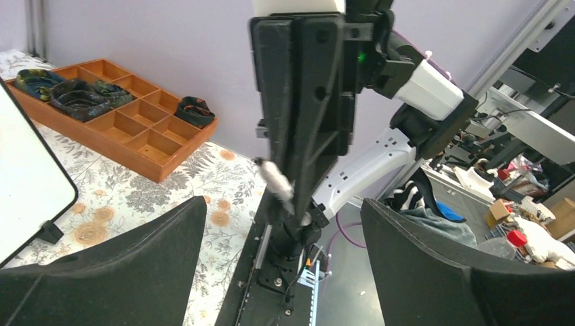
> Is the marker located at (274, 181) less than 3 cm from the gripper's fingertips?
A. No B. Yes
B
